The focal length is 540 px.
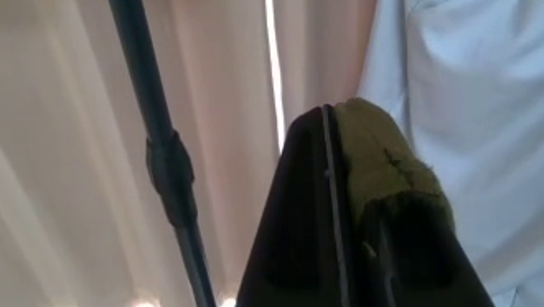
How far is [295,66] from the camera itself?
696 mm

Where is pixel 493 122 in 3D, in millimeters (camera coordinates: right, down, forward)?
(197, -27, 467)

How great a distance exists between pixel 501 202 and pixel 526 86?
137 mm

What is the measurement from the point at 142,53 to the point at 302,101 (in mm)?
430

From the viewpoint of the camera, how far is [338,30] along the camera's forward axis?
0.698 metres

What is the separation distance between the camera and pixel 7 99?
69.1cm

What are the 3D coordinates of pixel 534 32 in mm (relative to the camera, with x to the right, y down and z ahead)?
(199, -92, 396)

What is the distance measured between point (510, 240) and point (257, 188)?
1.450 feet

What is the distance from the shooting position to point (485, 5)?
422mm

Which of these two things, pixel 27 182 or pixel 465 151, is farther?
pixel 27 182

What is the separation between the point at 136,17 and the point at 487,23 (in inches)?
10.89

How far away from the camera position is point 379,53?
0.592 m

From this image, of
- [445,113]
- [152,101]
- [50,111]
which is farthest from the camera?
[50,111]

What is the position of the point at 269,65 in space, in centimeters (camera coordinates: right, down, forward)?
(-0.3, -11.2, 68.1)

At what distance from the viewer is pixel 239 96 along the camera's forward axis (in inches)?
28.63

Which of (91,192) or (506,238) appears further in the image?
(91,192)

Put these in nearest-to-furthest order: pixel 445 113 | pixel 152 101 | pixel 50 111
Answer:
pixel 152 101 → pixel 445 113 → pixel 50 111

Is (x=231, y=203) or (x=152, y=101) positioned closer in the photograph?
(x=152, y=101)

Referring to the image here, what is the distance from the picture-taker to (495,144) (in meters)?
0.483

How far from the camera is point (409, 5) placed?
501 millimetres

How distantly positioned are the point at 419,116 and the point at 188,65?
1.003ft

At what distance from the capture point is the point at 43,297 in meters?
1.092

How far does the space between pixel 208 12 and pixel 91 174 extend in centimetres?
33.3
